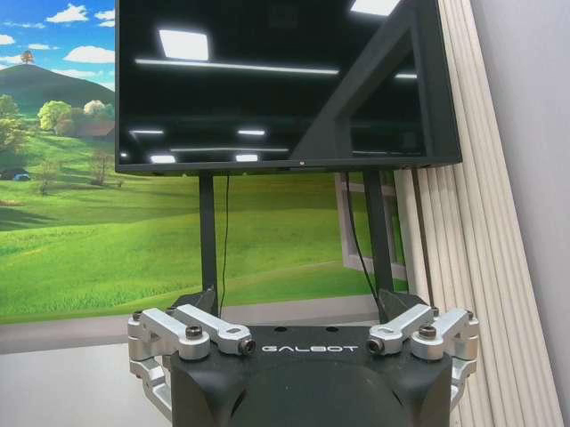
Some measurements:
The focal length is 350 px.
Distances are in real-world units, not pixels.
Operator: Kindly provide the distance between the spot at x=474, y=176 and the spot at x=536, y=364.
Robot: Roughly 57.9 cm
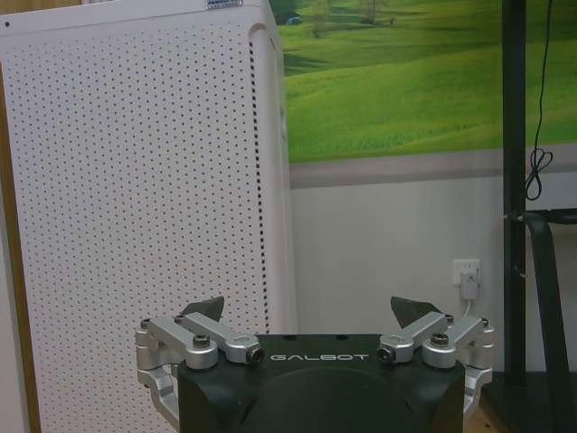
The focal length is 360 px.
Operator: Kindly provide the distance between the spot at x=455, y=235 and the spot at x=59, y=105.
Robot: Roughly 110.1 cm
